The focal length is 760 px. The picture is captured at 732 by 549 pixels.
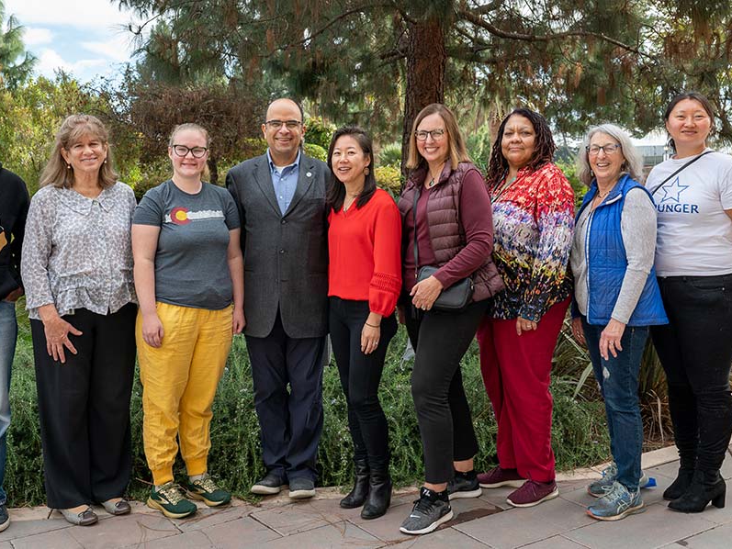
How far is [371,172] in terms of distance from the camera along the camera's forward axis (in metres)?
3.60

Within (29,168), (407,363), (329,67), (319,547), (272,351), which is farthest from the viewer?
(29,168)

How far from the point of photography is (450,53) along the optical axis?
798cm

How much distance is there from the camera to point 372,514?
3.54 m

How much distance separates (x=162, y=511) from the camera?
3611 millimetres

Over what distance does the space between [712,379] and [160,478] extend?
262cm

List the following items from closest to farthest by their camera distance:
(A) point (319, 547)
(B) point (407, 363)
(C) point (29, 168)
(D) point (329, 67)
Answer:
(A) point (319, 547), (B) point (407, 363), (D) point (329, 67), (C) point (29, 168)

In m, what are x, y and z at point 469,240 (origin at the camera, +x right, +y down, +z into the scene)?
(0.45, -0.15, 3.31)

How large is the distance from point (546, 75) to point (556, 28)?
27.5 inches

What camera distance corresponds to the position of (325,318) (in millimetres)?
3799

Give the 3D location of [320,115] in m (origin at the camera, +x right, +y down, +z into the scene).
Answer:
(-0.55, -1.96, 9.29)

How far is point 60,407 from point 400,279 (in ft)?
5.52

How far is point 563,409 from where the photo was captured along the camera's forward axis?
14.7ft

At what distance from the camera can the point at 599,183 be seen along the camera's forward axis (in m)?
3.54

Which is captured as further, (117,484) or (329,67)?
(329,67)

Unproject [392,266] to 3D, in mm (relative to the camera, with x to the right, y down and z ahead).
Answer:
(118, -35, 3381)

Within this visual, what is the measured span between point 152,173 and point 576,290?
551 inches

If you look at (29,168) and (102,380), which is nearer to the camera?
(102,380)

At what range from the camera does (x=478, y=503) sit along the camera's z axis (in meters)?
3.72

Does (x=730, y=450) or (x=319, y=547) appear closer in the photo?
(x=319, y=547)

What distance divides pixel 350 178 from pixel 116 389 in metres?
1.50

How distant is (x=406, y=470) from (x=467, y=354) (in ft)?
4.65

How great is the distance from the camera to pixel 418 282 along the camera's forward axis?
3374 millimetres
